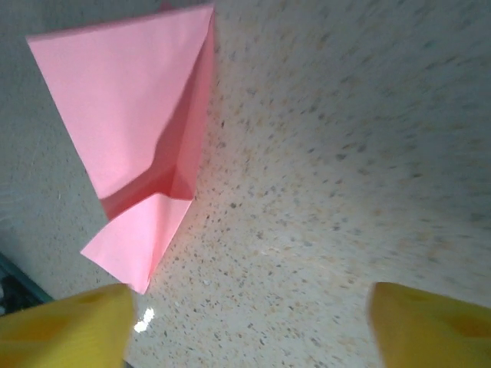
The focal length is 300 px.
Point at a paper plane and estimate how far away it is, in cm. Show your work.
Location: (140, 129)
Edges: (119, 22), (162, 255)
Apparent size = sqrt((162 - 119)^2 + (255 - 22)^2) = 237 px
Real size: about 14.8 cm
Depth = focal length * real size / apparent size = 300 * 14.8 / 237 = 18.7 cm
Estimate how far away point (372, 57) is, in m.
0.126
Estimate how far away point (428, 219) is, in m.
0.123
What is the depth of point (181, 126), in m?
0.191
